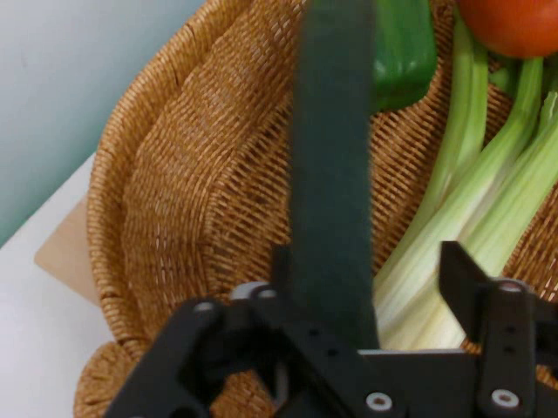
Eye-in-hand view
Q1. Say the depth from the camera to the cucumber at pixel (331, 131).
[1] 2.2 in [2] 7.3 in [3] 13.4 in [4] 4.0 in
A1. 2

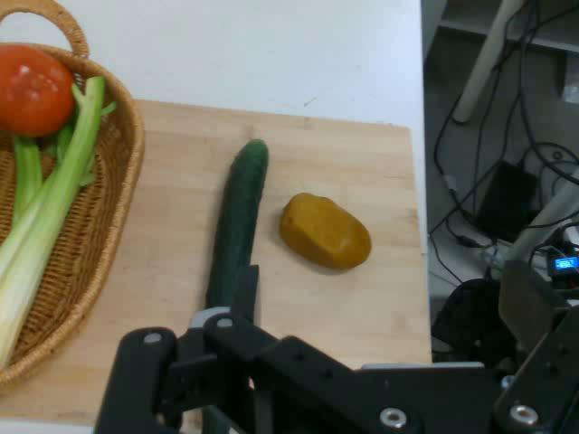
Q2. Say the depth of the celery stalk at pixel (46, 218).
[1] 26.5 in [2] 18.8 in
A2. 2

